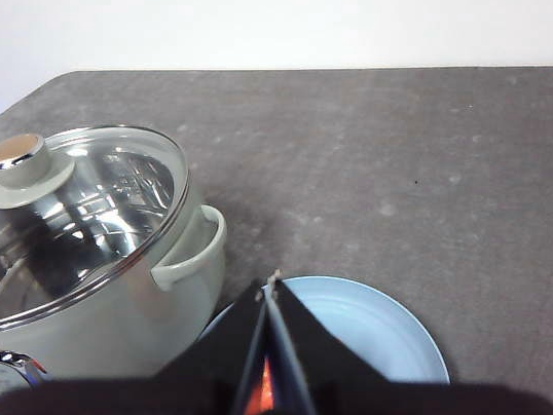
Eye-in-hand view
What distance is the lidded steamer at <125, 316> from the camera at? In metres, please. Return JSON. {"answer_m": 0.323}
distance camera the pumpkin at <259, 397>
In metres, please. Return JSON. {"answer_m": 0.109}
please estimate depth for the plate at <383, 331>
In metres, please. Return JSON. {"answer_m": 0.386}
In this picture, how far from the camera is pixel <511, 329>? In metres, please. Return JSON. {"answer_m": 0.375}
